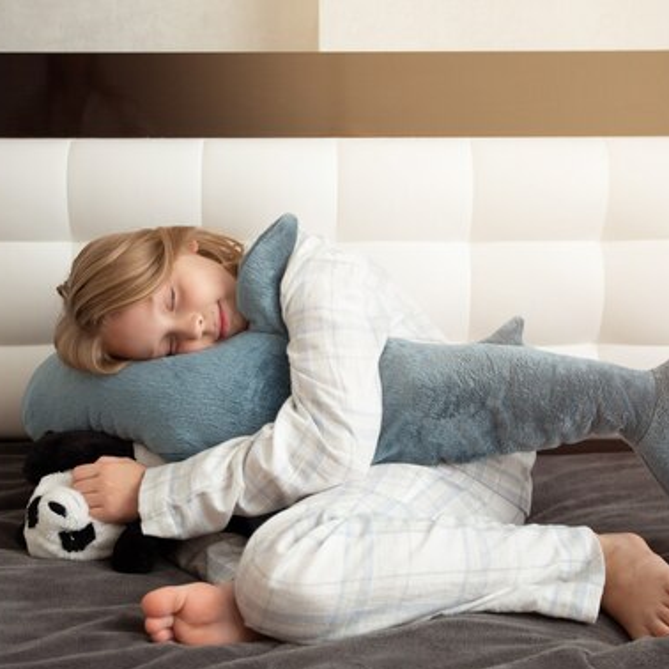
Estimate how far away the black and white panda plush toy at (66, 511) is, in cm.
120.1
